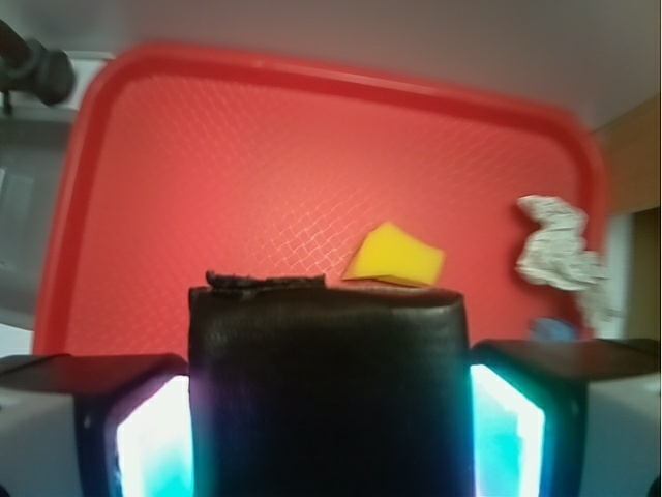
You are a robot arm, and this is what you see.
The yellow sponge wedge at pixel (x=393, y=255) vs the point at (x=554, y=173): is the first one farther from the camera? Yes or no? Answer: no
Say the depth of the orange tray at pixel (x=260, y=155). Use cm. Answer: The orange tray at pixel (x=260, y=155) lies at roughly 25.8cm from the camera.
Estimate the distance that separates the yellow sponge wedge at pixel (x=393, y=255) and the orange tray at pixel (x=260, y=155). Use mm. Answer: A string stretched from the yellow sponge wedge at pixel (x=393, y=255) to the orange tray at pixel (x=260, y=155) would measure 124mm.
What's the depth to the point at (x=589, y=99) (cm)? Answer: The range from the camera to the point at (x=589, y=99) is 24.8cm.
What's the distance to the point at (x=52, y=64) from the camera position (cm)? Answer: The point at (x=52, y=64) is at a depth of 25.0cm.
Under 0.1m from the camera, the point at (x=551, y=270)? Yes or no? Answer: no
